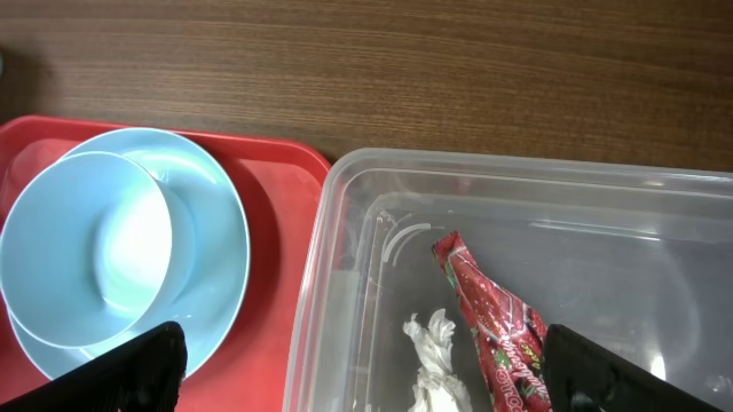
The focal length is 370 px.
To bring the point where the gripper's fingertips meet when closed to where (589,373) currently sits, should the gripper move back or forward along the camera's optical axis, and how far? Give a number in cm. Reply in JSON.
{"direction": "back", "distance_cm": 1.9}

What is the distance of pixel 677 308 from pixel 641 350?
3.3cm

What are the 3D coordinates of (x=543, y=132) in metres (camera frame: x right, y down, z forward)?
(0.121, -0.049, 0.249)

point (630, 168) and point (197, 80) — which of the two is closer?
point (630, 168)

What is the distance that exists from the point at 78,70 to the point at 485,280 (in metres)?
0.360

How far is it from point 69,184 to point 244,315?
5.67 inches

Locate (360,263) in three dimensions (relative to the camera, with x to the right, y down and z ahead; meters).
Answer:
(-0.002, 0.038, 0.238)

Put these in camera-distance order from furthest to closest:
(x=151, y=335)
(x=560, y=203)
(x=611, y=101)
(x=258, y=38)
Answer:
(x=258, y=38) > (x=611, y=101) > (x=560, y=203) > (x=151, y=335)

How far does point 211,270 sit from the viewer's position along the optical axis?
254 mm

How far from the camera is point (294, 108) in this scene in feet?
0.905

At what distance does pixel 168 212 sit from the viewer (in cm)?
21.4

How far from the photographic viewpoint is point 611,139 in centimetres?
24.2

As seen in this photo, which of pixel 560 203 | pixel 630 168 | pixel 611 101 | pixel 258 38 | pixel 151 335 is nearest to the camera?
pixel 151 335

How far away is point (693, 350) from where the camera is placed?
212 millimetres

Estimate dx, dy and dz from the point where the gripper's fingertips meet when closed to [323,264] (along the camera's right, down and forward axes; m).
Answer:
(-0.016, -0.010, 0.057)

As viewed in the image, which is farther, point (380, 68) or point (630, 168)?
point (380, 68)

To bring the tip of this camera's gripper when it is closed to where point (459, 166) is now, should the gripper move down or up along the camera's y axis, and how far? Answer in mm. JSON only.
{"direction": "up", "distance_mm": 50}

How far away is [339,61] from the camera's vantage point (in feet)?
0.910

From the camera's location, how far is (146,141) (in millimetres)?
267

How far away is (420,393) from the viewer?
0.201 metres

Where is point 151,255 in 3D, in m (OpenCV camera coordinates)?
(-0.152, 0.037, 0.266)

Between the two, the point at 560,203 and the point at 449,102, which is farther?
the point at 449,102

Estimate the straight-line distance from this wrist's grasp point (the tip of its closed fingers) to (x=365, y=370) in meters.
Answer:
0.158

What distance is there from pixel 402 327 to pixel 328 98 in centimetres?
16.9

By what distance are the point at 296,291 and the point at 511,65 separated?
0.216 meters

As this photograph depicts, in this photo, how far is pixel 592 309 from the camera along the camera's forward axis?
22.3 cm

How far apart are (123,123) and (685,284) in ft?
1.333
